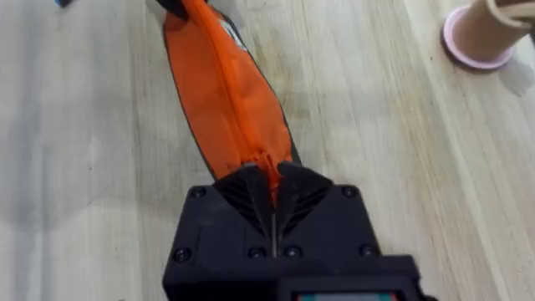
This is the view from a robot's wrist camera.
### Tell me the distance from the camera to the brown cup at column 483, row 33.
30.1 centimetres

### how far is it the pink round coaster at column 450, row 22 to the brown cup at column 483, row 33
4.8 centimetres

